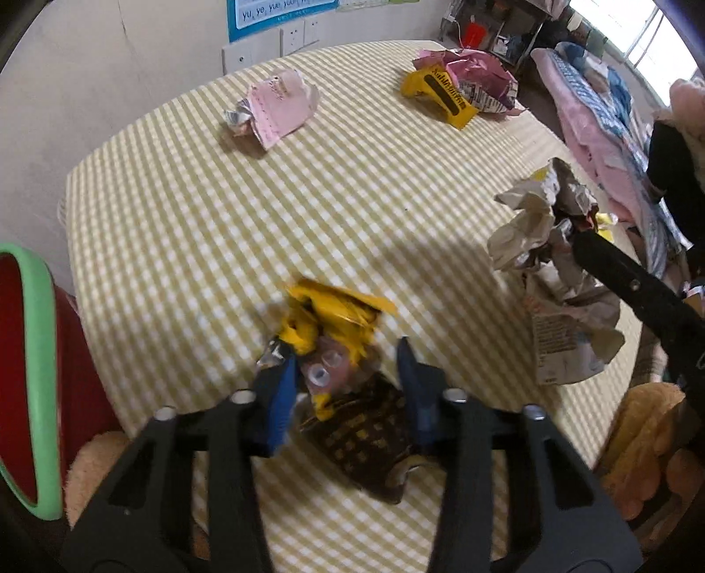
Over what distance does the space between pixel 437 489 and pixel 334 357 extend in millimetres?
103

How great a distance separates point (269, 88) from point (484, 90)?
224 millimetres

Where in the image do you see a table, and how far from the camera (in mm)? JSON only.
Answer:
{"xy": [185, 211], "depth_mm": 146}

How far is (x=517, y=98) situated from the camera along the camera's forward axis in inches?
46.03

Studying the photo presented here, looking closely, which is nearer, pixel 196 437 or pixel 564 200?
pixel 196 437

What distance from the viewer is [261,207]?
15.6cm

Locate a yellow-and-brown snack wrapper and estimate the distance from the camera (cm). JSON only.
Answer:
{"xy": [339, 344], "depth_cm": 11.9}

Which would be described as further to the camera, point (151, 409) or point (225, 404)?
point (151, 409)

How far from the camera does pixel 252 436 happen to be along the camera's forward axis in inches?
2.55

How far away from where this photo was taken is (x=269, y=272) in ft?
0.470

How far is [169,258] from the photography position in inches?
5.33

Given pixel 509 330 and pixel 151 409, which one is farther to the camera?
pixel 509 330

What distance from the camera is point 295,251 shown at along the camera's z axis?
0.150 meters

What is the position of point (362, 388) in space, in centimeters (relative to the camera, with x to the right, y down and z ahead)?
(0.5, 4.9, 11.3)

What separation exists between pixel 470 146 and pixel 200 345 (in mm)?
262

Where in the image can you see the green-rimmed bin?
[37, 352]

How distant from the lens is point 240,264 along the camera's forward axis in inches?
5.59

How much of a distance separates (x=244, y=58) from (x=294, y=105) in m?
0.447

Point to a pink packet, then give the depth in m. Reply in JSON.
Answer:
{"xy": [273, 108], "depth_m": 0.161}

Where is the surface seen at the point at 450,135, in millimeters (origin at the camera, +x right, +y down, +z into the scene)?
(93, -133, 215)

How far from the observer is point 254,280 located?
0.140 meters
